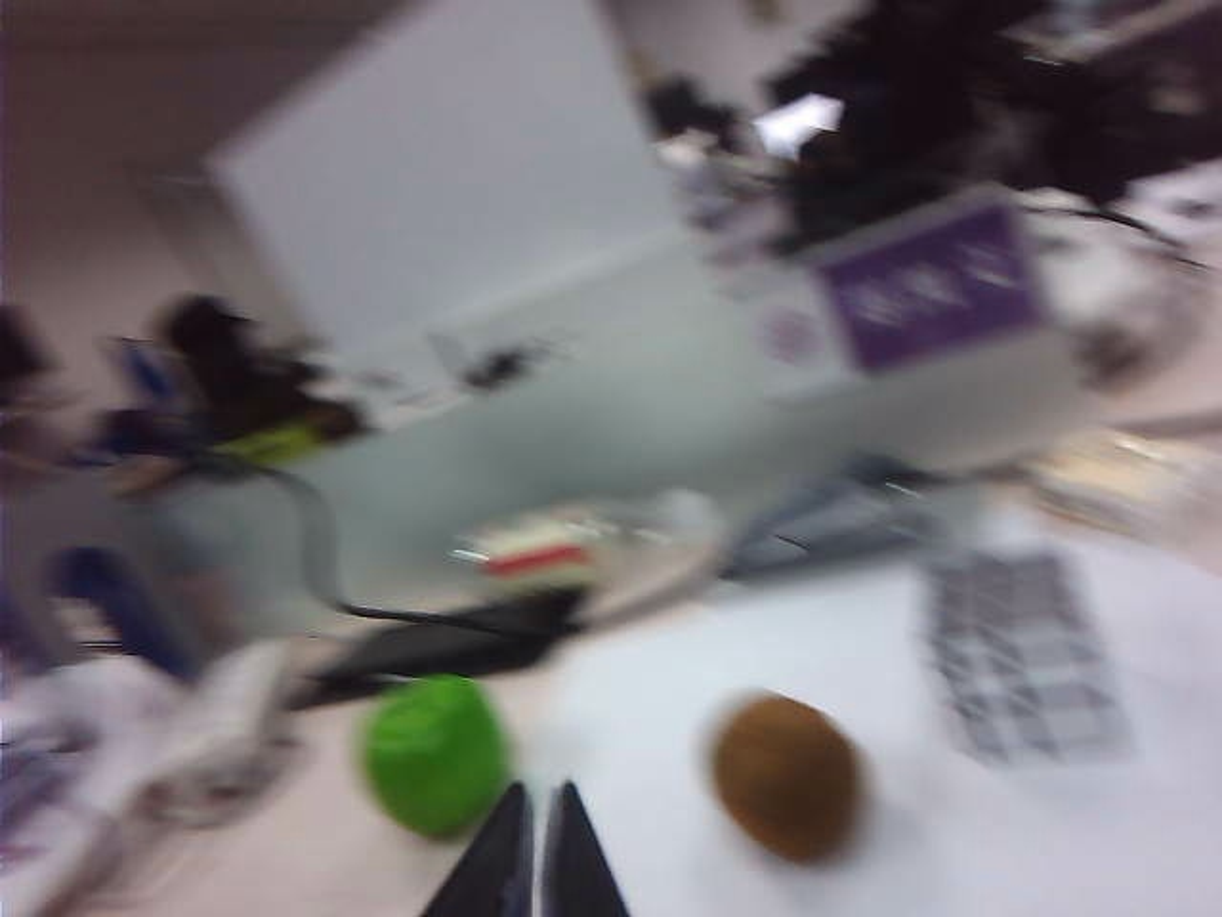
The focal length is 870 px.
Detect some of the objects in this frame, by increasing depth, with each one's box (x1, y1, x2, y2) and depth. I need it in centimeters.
1. brown ball: [712, 695, 861, 862], 33.7 cm
2. green ball: [361, 674, 508, 837], 44.3 cm
3. white panel: [521, 512, 1222, 917], 49.4 cm
4. dark gray tool: [722, 457, 945, 579], 52.9 cm
5. white panel: [212, 0, 680, 355], 77.6 cm

